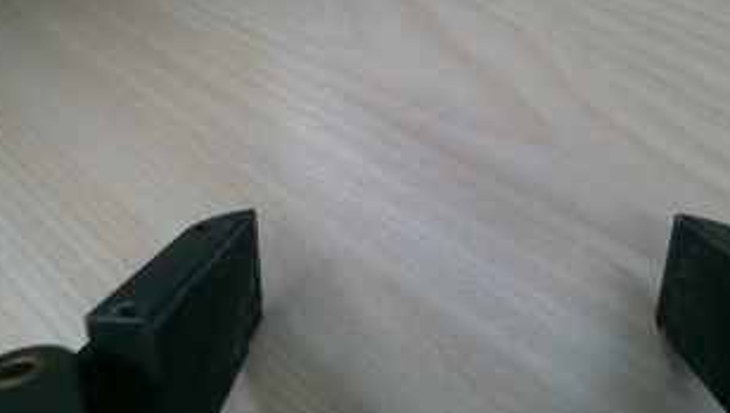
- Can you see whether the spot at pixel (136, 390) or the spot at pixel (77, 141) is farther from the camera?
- The spot at pixel (77, 141).
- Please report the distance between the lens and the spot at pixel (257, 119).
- Roughly 5.1 inches.
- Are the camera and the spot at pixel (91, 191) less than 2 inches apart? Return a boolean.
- False
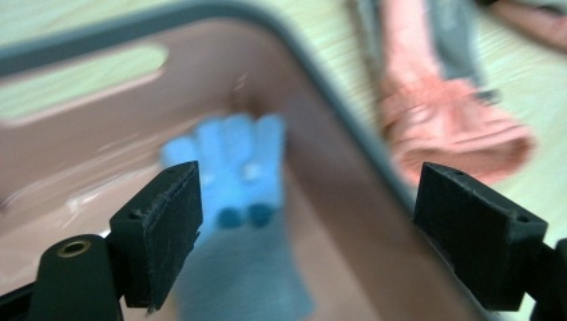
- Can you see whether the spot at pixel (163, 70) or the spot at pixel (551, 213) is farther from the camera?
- The spot at pixel (551, 213).
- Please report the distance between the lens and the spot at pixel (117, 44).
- Roughly 5.1 inches.
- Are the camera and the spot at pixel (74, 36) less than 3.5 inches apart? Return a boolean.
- False
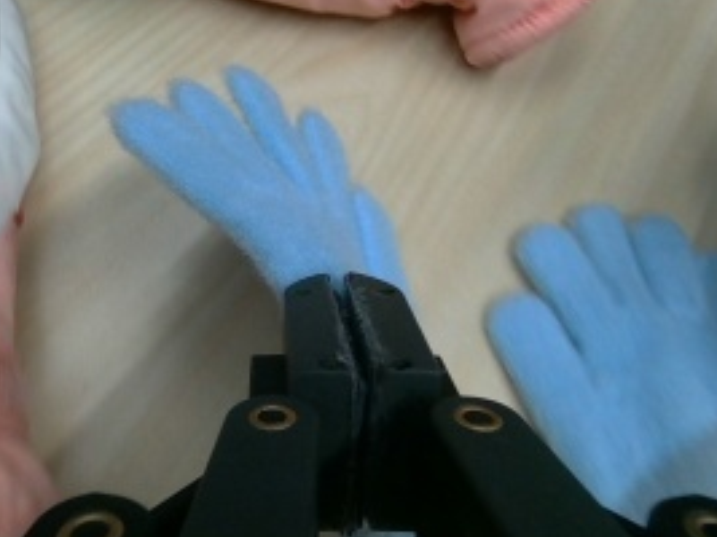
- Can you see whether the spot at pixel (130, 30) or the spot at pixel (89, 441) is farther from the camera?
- The spot at pixel (130, 30).
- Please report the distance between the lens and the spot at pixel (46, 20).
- Roughly 7.4 inches.
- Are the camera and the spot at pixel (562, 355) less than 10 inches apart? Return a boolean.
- True
